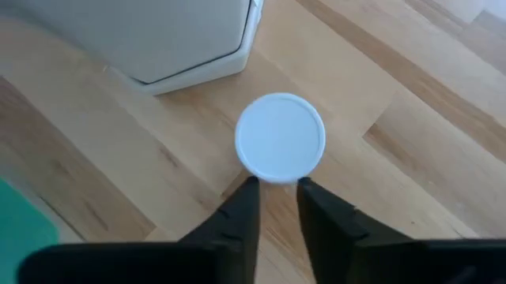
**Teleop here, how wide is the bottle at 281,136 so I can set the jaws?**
1.4 inches

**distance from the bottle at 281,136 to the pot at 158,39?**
2.5 inches

